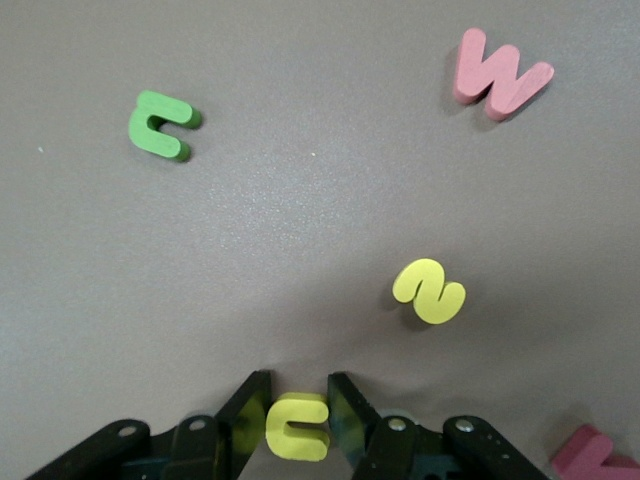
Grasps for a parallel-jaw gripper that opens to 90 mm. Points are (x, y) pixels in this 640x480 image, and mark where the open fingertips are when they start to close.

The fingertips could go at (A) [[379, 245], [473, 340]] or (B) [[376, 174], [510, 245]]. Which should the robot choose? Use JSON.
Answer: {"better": "A", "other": "misses"}

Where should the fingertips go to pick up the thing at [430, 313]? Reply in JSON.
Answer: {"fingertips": [[391, 330], [464, 250]]}

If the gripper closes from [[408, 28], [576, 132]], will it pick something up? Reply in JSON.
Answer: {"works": true}

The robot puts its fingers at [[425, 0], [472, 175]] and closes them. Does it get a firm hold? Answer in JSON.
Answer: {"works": false, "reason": "slips"}

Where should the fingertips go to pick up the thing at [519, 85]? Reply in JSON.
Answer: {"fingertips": [[461, 134], [523, 25]]}

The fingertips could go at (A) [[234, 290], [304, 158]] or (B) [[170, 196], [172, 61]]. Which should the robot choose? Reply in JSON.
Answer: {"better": "B", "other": "misses"}

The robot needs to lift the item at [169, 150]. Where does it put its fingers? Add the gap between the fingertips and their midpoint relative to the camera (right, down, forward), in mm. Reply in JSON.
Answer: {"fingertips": [[126, 192], [198, 56]], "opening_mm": 63, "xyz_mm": [-66, -49, 159]}

